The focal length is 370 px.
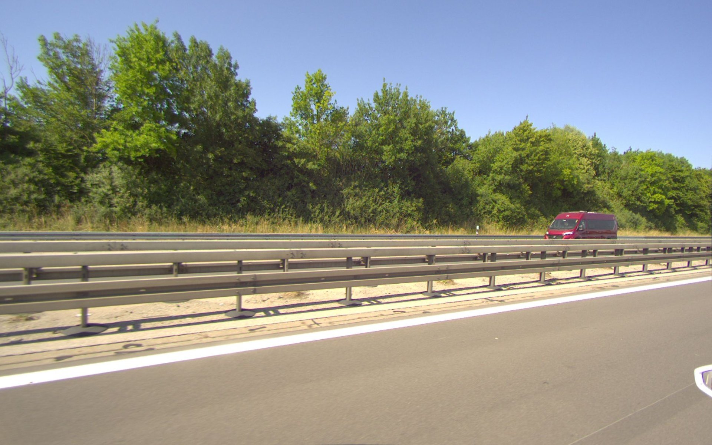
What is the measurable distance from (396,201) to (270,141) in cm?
1101

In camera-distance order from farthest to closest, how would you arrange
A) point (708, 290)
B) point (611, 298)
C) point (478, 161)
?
point (478, 161) → point (708, 290) → point (611, 298)

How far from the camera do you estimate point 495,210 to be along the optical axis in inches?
1405

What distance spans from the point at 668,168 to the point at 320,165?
65212mm

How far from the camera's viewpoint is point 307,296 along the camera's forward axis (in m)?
6.92

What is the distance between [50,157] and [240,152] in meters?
9.91

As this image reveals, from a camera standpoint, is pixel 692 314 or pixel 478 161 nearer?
pixel 692 314

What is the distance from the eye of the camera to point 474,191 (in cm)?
3571

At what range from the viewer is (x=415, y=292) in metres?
7.64

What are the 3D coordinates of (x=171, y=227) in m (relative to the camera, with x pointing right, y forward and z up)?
(-10.52, 20.55, -0.11)

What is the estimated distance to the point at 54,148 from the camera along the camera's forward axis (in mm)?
19483

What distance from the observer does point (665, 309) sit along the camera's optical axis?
6.87 m

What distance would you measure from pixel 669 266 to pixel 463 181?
2182 centimetres

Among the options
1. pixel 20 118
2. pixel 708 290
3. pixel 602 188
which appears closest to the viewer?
pixel 708 290

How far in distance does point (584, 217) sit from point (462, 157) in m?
12.7

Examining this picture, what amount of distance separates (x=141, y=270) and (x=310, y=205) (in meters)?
19.9

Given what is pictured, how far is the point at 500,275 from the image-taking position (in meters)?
10.2

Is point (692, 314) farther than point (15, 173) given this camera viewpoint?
No

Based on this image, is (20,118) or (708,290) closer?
(708,290)

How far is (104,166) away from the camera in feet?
66.7

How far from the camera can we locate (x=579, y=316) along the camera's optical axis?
613 centimetres

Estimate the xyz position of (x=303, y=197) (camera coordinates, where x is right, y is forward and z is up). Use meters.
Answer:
(-3.91, 25.65, 1.89)

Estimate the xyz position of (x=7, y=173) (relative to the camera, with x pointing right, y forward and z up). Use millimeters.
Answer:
(-17574, 18276, 2498)
